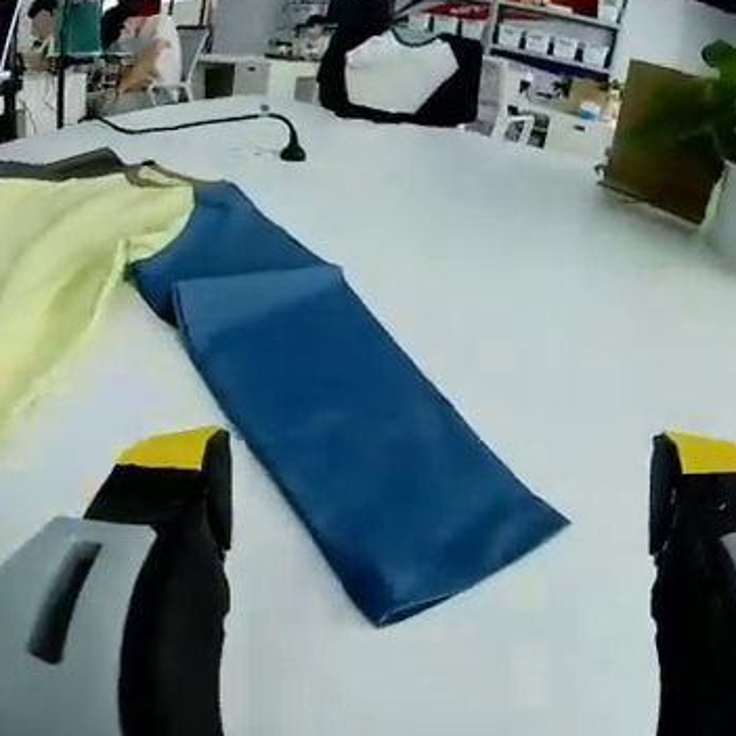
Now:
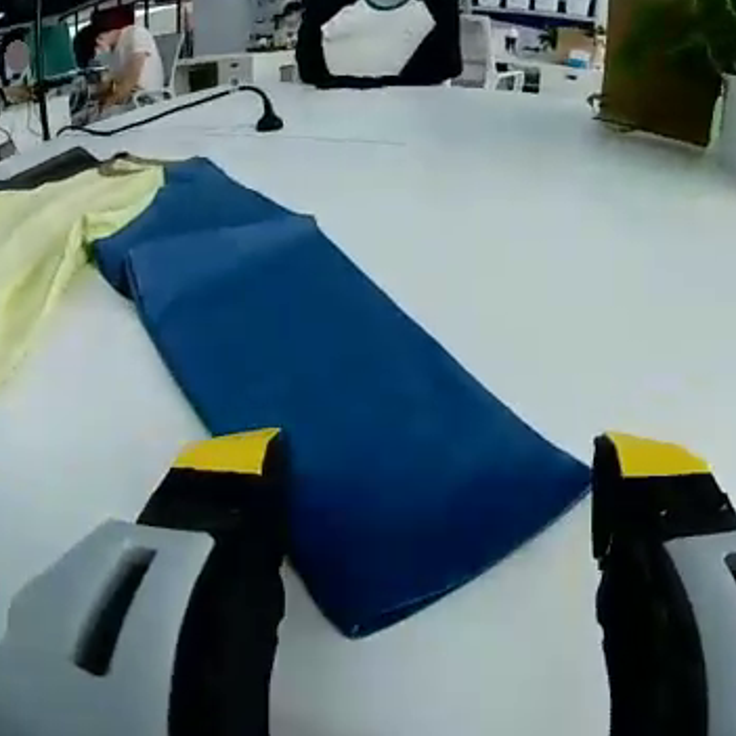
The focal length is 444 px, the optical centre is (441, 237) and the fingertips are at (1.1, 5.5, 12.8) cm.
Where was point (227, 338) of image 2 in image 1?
[268, 380]
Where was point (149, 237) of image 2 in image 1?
[190, 270]
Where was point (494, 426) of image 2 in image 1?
[489, 475]
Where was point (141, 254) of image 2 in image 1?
[187, 289]
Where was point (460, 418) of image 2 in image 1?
[461, 467]
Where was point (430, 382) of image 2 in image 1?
[439, 435]
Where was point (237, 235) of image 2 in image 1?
[273, 281]
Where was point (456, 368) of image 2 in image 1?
[462, 424]
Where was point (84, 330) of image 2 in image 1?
[128, 352]
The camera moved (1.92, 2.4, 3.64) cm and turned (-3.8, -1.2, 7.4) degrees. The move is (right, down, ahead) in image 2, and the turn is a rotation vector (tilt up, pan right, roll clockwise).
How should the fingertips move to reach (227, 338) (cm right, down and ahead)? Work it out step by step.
In image 1: (268, 380)
Lens distortion: too large to triangulate
Depth ≈ 17.4 cm
Right of the camera ≈ -9.3 cm
Down from the camera ≈ 4.4 cm
From the fingertips = (right, down, depth) - fingertips = (-9.3, 4.4, 17.4) - (1.1, 5.5, 12.8) = (-10.4, -1.1, 4.6) cm
Between the fingers? no
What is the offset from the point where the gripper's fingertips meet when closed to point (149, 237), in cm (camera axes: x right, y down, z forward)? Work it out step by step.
In image 1: (190, 270)
Lens distortion: too large to triangulate
Depth ≈ 24.1 cm
Right of the camera ≈ -18.8 cm
Down from the camera ≈ 0.0 cm
From the fingertips = (right, down, depth) - fingertips = (-18.8, 0.0, 24.1) - (1.1, 5.5, 12.8) = (-19.9, -5.5, 11.3) cm
Between the fingers? no
